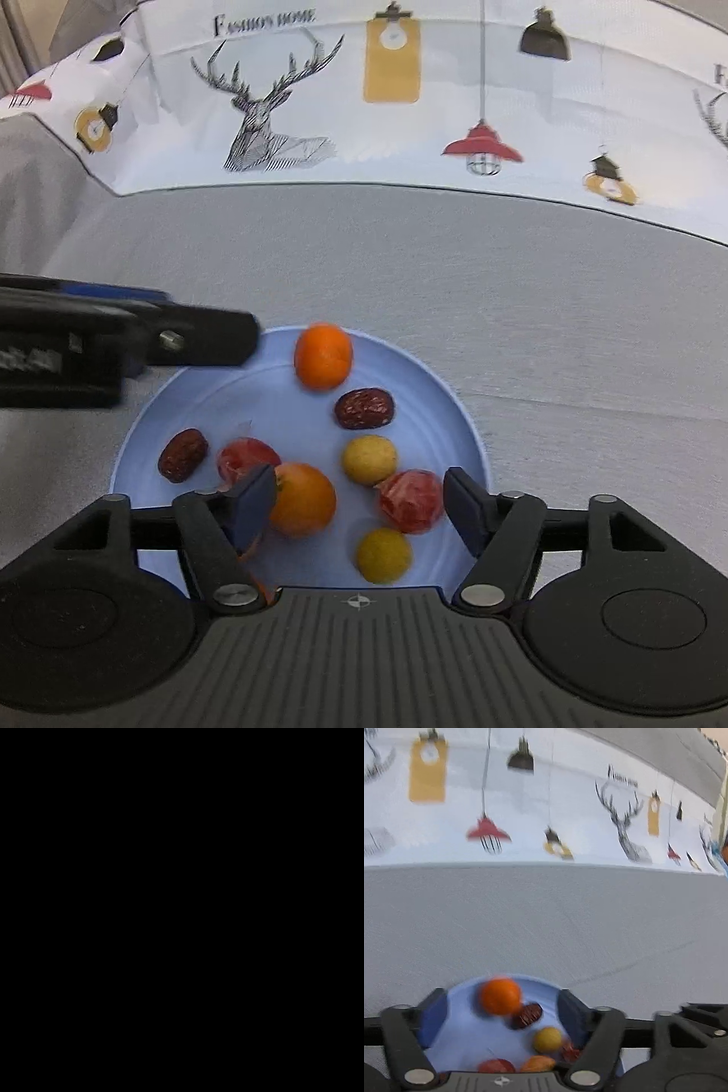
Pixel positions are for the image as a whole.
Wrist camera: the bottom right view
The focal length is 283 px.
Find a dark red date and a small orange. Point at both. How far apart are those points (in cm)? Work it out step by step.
Dark red date: pixel (526, 1015), depth ≈ 25.4 cm
Small orange: pixel (500, 996), depth ≈ 23.8 cm
Gap across the image ≈ 3.3 cm
Depth gap = 25.4 - 23.8 = 1.6 cm
Total distance = sqrt(gap across the image^2 + depth gap^2) = sqrt(3.3^2 + 1.6^2) = 3.7 cm
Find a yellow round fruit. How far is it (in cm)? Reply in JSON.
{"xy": [547, 1039], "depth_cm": 23.7}
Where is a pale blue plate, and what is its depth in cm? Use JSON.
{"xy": [452, 1037], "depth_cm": 22.7}
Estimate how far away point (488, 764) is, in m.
0.428
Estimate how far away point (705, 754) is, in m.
0.675
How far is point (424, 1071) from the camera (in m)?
0.062
